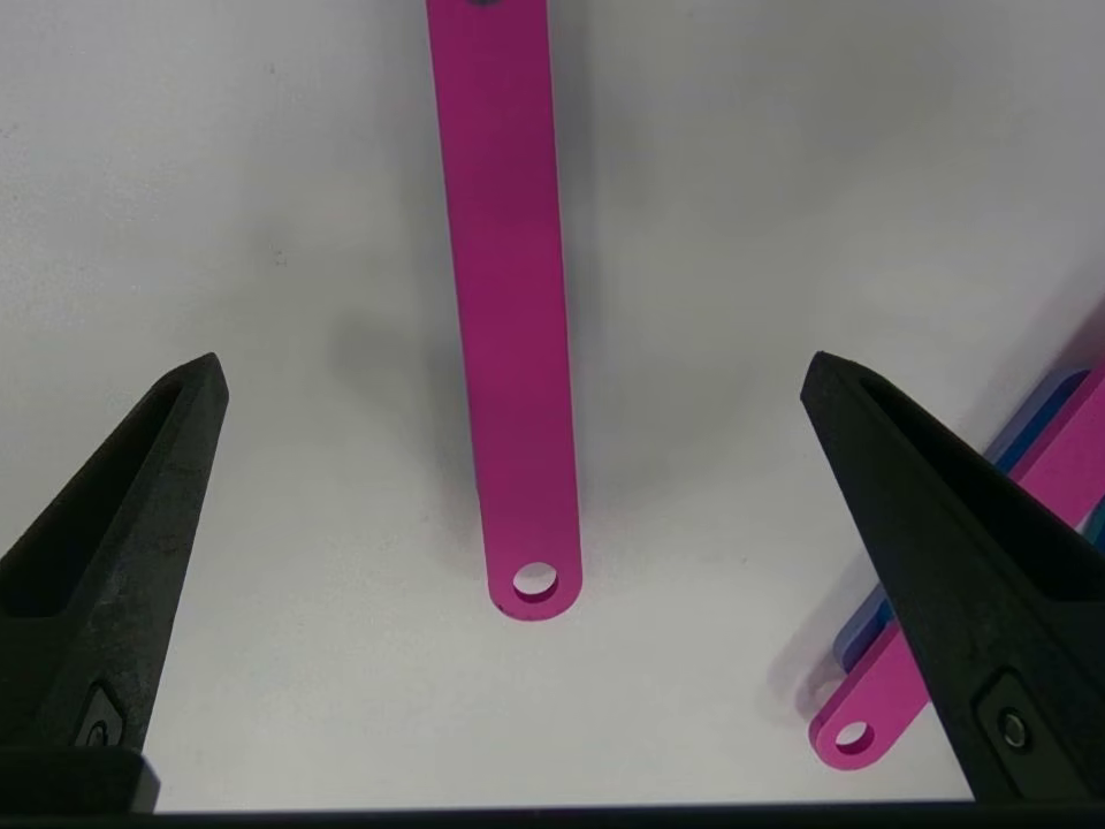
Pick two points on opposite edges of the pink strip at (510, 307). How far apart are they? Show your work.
Actual size ≈ 1.9 cm
Edge pixels: (460, 311), (564, 303)
Apparent size = √((564 − 460)² + (311 − 303)²) = 104 px
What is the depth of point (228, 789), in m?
0.18
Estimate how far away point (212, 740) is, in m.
0.17
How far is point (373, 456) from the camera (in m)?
0.16
